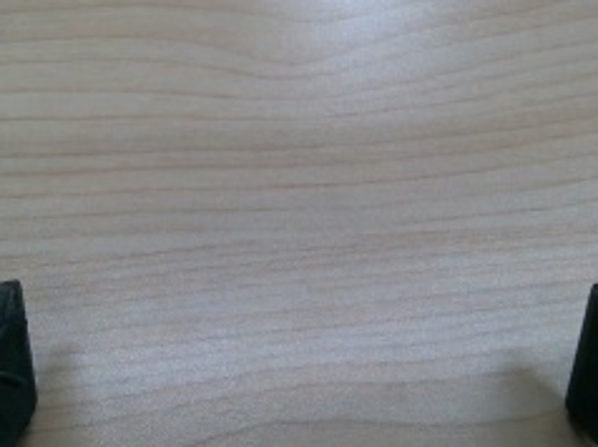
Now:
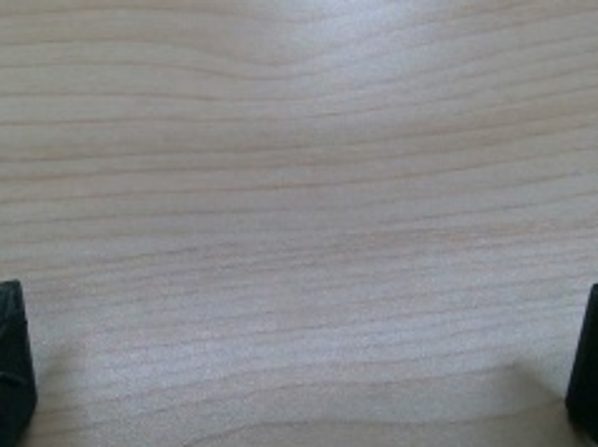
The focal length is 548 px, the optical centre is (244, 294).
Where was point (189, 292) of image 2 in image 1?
[205, 289]
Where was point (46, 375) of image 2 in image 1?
[64, 369]
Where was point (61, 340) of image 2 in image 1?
[77, 335]
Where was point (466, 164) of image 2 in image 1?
[483, 166]
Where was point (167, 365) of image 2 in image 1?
[182, 361]
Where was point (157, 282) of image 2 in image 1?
[173, 279]
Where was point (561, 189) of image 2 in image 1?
[579, 193]
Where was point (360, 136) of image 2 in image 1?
[377, 137]
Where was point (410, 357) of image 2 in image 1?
[426, 358]
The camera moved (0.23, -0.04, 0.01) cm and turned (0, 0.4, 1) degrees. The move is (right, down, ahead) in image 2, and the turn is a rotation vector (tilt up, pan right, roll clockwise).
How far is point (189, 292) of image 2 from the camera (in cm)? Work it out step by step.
In image 1: (205, 289)
Lens distortion: small
Corrected for the turn = (205, 289) rotated by (0, -0.4, -1) degrees = (201, 290)
Disparity in x = 201 - 189 = 12 px
Pixels from centre = 201 - 244 = -43 px
Depth = (focal length × move right - pixels from centre × move ahead) / disparity = (548 × 0.23 - (-43) × 0.01) / 12 = (126.04 - (-0.43)) / 12 = 126.47 / 12 = 10.5 cm
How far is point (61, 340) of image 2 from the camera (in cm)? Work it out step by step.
In image 1: (77, 335)
Lens distortion: small
Corrected for the turn = (77, 335) rotated by (0, -0.4, -1) degrees = (74, 338)
Disparity in x = 74 - 61 = 13 px
Pixels from centre = 74 - 244 = -170 px
Depth = (focal length × move right - pixels from centre × move ahead) / disparity = (548 × 0.23 - (-170) × 0.01) / 13 = (126.04 - (-1.7)) / 13 = 127.74 / 13 = 9.8 cm
